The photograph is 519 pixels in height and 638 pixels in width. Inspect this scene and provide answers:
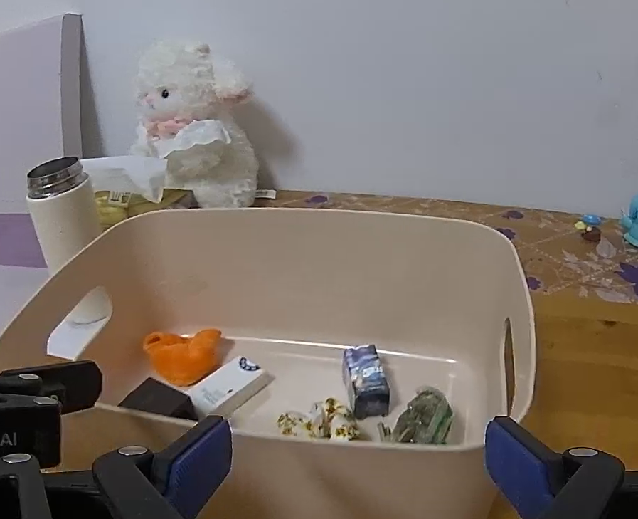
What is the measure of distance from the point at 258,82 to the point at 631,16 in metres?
0.473

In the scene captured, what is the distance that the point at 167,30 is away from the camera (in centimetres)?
66.6

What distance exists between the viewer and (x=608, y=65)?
1.731ft

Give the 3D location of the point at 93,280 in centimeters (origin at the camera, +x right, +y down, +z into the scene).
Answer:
(-17.0, 1.4, 37.5)

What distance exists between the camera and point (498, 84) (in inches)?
22.98

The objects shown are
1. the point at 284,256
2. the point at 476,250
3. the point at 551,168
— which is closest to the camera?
the point at 476,250

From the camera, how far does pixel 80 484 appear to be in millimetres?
82

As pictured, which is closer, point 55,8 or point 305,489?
point 305,489

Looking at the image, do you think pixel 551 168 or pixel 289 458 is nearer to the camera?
pixel 289 458

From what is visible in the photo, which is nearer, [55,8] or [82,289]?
[82,289]

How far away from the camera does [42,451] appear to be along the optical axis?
12.9 cm

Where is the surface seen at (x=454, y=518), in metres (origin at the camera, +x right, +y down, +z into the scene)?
(0.059, 0.116, 0.213)

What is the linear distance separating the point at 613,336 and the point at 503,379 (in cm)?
18.6

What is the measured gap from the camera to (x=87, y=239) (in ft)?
1.515

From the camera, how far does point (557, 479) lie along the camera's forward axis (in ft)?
0.303

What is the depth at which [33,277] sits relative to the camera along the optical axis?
80.4 cm

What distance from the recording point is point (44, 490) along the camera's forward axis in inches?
2.87

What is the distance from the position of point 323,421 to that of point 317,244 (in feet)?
0.426

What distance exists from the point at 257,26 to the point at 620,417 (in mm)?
593

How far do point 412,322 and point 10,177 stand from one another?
698mm

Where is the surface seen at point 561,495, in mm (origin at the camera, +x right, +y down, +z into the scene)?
(39, 38, 73)

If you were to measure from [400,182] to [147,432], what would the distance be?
1.767ft

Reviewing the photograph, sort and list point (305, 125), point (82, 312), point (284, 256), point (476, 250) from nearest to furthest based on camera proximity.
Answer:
point (476, 250) → point (284, 256) → point (82, 312) → point (305, 125)
